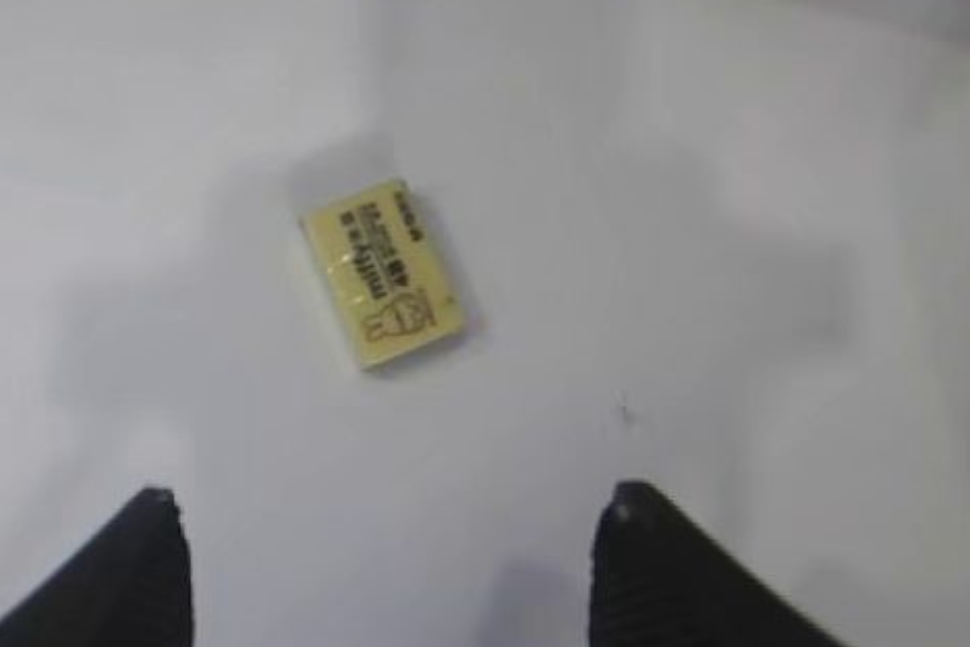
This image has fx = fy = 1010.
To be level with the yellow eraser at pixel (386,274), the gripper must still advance 8.0 centimetres.
